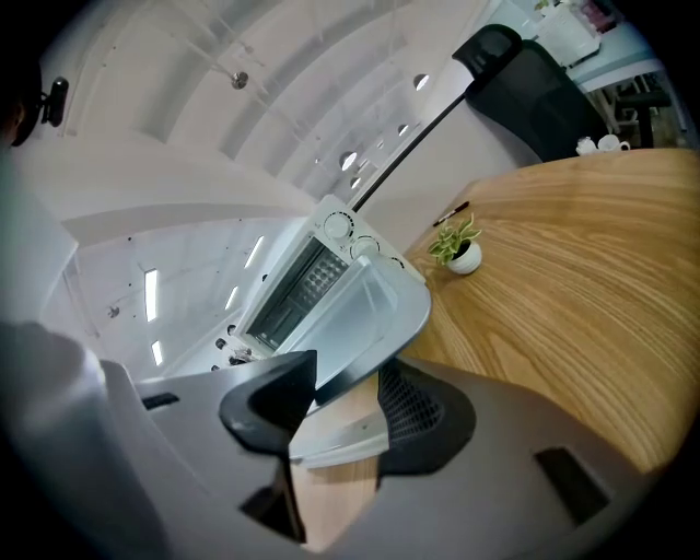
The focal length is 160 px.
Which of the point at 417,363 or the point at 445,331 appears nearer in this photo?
the point at 417,363

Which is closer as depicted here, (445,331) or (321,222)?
(445,331)

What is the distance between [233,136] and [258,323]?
3.395 m

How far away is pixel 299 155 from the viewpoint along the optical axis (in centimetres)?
369.9

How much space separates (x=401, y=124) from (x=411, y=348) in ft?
21.171

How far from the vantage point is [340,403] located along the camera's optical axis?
27.6cm

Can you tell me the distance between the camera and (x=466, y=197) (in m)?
0.435

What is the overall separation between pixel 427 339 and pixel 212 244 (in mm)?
4778

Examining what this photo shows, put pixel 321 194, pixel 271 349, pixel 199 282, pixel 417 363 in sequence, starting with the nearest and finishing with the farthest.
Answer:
pixel 417 363
pixel 271 349
pixel 199 282
pixel 321 194

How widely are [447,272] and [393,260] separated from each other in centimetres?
12.1

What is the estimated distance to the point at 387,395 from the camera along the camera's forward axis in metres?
0.081

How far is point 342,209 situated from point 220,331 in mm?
7141

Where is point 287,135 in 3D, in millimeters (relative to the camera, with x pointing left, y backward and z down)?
(1361, -2883, -3059)

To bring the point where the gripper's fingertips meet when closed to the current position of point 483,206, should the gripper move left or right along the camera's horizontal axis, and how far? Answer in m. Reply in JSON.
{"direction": "right", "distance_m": 0.340}

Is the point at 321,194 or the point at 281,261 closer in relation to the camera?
the point at 281,261

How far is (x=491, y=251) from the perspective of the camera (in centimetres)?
22.8

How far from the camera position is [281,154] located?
10.626ft

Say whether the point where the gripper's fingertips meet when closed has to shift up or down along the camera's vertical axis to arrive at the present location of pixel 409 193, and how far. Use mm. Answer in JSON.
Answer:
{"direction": "up", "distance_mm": 334}

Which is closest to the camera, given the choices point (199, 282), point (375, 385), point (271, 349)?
point (375, 385)

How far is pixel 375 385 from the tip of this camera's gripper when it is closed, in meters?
0.200

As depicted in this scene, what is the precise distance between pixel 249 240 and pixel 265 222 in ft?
2.388

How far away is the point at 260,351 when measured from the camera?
0.379 metres

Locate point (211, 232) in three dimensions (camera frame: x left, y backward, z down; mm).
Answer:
(3181, -3123, -954)

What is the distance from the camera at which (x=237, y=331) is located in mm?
366

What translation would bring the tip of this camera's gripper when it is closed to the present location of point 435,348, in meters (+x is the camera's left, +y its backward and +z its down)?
(-0.131, -0.101, 0.054)

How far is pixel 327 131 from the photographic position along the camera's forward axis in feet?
12.095

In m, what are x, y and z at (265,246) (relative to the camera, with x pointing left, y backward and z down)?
(2.816, -5.179, -0.908)
